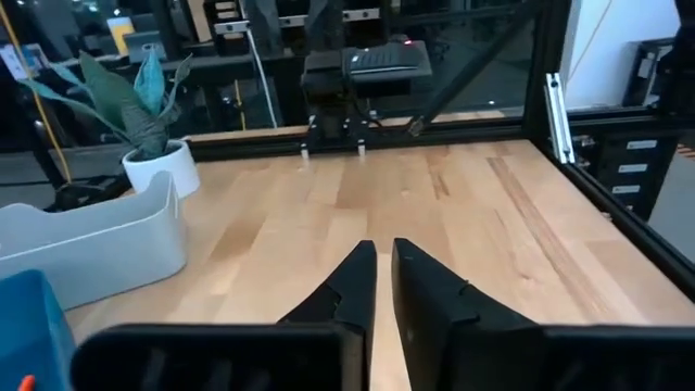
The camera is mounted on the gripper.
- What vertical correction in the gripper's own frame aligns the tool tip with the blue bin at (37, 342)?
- Down by 18.5 centimetres
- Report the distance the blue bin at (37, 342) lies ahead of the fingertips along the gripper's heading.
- Roughly 16.6 centimetres
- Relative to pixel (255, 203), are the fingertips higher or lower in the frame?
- Lower
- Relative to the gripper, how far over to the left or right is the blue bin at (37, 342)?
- Left by 30.7 centimetres
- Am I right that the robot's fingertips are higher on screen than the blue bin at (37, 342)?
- Yes
